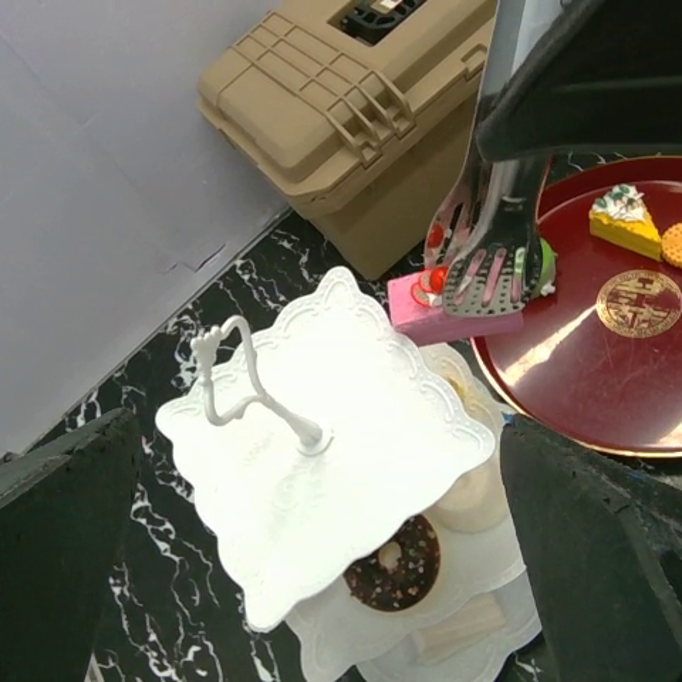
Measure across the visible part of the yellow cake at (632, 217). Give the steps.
Physical span ≈ 4.9 cm
Opposite edges: (621, 247), (641, 195)
Span in pixels = √((641 - 621)² + (247 - 195)²) = 56 px
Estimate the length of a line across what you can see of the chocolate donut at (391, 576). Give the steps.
Physical span ≈ 6.1 cm
Opposite edges: (362, 601), (438, 541)
Span in pixels = √((438 - 362)² + (601 - 541)²) = 97 px
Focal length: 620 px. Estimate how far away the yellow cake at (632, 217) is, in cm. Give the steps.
Distance = focal length · physical span / span in pixels = 620 · 4.9 / 56 = 54.2 cm
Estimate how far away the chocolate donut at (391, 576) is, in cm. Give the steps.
Distance = focal length · physical span / span in pixels = 620 · 6.1 / 97 = 39.0 cm
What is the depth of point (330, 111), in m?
0.514
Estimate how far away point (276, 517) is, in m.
0.316
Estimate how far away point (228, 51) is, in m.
0.624
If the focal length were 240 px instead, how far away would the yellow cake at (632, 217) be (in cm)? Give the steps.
Distance = focal length · physical span / span in pixels = 240 · 4.9 / 56 = 21.0 cm
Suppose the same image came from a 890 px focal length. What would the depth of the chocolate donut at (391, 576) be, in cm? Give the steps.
Distance = focal length · physical span / span in pixels = 890 · 6.1 / 97 = 56.0 cm
